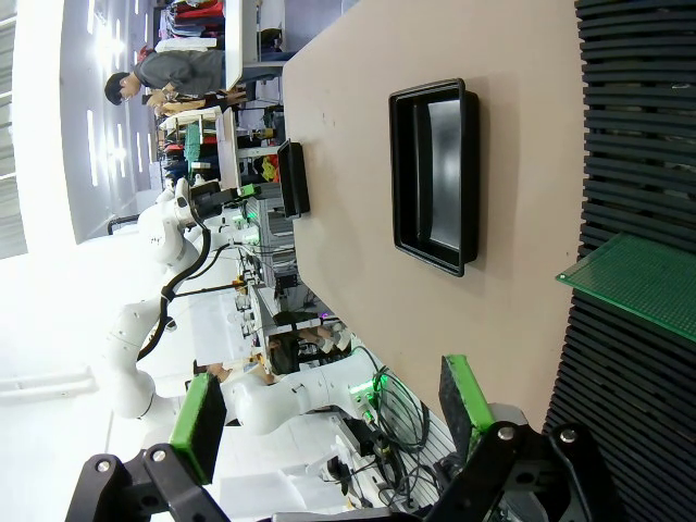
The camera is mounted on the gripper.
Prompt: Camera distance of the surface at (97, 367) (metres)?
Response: 3.75 m or so.

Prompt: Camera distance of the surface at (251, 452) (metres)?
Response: 3.13 m or so.

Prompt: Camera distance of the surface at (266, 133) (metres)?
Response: 3.03 m or so.

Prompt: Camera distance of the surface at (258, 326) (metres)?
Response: 2.60 m or so.

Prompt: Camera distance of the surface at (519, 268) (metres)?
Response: 0.33 m or so.

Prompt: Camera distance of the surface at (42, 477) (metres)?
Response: 2.59 m or so.

